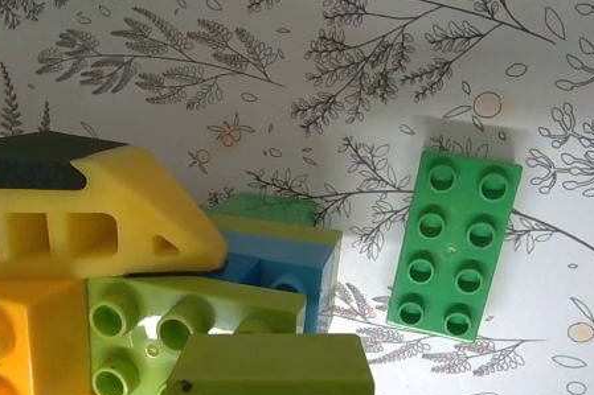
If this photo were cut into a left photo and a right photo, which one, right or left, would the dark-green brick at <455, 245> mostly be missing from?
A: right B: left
B
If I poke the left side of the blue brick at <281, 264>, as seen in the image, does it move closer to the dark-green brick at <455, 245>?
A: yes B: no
A
